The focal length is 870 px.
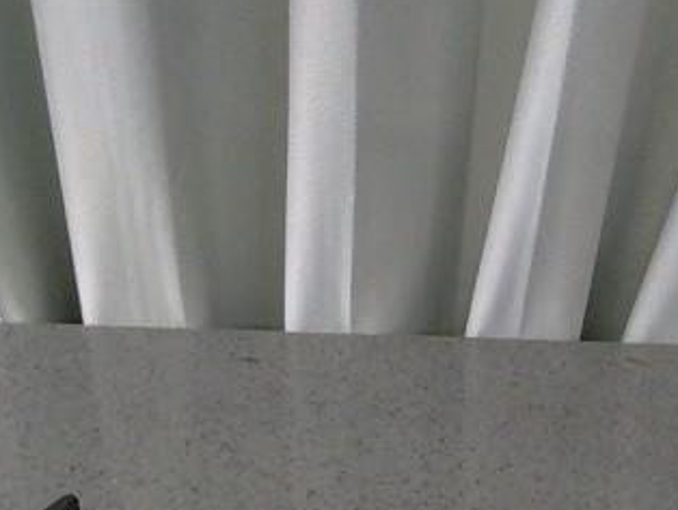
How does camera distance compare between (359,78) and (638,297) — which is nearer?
(359,78)

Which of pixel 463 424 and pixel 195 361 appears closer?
pixel 463 424

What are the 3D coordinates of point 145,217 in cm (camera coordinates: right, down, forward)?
(-13.3, -2.5, 60.5)

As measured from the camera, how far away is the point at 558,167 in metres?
0.57

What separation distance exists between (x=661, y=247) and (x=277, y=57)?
29.8 centimetres

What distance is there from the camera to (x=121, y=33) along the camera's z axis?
0.54 meters

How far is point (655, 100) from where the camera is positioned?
582mm

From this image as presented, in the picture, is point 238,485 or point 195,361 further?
point 195,361

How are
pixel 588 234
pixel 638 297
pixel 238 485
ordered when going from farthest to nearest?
pixel 638 297 > pixel 588 234 > pixel 238 485

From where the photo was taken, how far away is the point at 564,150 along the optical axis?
1.837 ft

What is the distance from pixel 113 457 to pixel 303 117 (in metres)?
0.24

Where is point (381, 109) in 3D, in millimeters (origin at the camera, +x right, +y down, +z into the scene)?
(27, -92, 563)

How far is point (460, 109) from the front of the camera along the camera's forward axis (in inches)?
23.56

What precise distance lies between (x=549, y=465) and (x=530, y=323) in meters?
0.15

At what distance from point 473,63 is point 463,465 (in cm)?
26.3

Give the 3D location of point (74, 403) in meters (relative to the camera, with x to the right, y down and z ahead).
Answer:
(-0.174, 0.098, 0.565)

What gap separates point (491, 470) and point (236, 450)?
15.5cm

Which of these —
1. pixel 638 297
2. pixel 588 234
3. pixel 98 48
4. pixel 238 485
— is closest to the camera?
pixel 238 485

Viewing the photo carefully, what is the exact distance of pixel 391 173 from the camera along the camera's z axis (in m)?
0.59

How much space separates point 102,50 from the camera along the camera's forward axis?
1.782 feet

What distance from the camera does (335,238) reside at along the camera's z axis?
23.76 inches

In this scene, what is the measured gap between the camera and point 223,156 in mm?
617

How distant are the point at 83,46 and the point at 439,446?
1.077 ft
